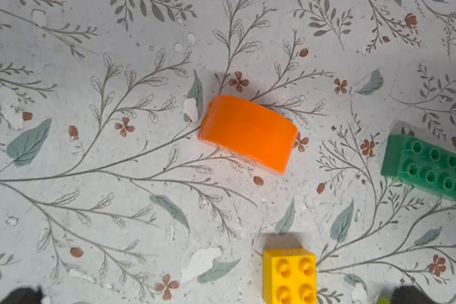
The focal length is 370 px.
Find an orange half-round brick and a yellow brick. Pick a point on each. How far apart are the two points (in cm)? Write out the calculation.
Orange half-round brick: pixel (249, 132), depth ≈ 23.3 cm
Yellow brick: pixel (288, 279), depth ≈ 24.5 cm
Difference across the image ≈ 9.6 cm
Depth difference = 24.5 - 23.3 = 1.2 cm
Straight-line distance = sqrt(difference across the image^2 + depth difference^2) = sqrt(9.6^2 + 1.2^2) = 9.7 cm
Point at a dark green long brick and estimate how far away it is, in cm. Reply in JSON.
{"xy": [427, 166], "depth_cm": 28.2}
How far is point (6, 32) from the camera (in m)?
0.242
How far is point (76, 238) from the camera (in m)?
0.237
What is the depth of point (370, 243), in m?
0.281
